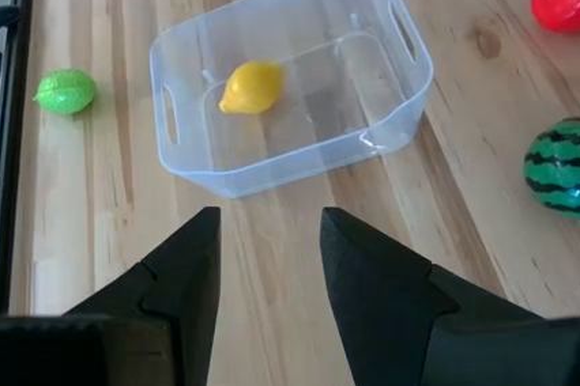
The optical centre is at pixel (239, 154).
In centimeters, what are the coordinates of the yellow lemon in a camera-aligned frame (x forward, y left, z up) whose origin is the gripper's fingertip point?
(26.7, -0.4, 7.9)
